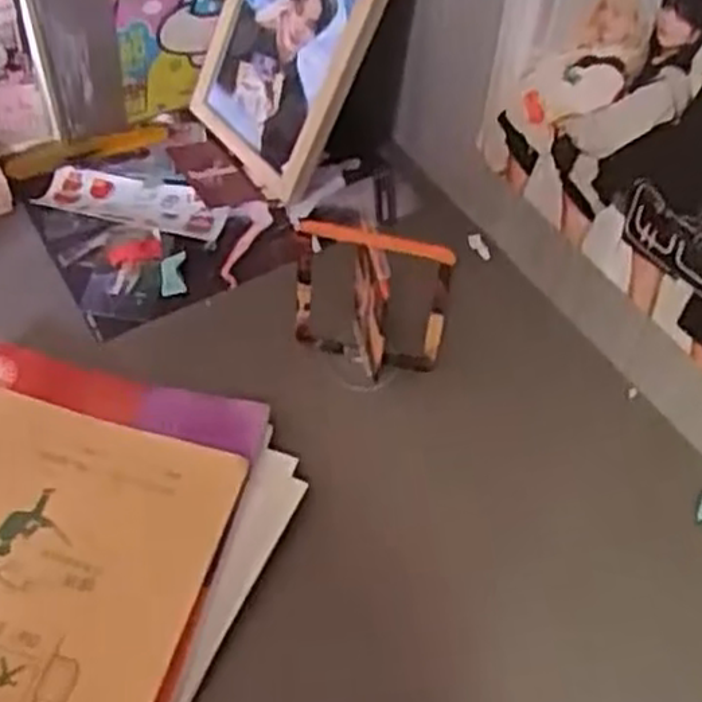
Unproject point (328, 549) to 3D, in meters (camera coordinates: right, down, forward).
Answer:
(-0.017, 0.135, 0.640)

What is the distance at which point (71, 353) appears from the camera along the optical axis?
654 mm

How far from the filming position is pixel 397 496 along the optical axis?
25.55 inches

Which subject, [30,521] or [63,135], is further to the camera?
[63,135]

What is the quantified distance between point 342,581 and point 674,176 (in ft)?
1.085

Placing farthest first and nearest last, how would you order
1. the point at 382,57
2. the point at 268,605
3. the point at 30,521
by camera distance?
the point at 382,57 → the point at 268,605 → the point at 30,521

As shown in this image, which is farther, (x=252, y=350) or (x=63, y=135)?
(x=63, y=135)

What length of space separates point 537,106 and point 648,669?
354mm

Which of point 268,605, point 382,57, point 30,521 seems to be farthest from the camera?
point 382,57

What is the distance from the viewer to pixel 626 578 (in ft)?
1.974

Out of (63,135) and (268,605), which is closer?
(268,605)

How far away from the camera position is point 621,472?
625mm

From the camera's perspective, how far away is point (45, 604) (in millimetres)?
519

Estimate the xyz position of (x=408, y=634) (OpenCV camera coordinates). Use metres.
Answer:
(0.035, 0.183, 0.611)

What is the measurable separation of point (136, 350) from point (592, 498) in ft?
1.078

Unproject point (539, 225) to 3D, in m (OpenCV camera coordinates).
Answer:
(0.133, -0.090, 0.666)

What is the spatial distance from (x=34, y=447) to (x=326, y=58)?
1.129ft

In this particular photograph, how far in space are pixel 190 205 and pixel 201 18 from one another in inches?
5.76

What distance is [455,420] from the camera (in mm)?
668

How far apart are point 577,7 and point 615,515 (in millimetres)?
318

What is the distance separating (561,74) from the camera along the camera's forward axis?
565 millimetres

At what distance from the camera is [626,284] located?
0.614m

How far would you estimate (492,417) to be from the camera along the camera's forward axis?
0.665 metres
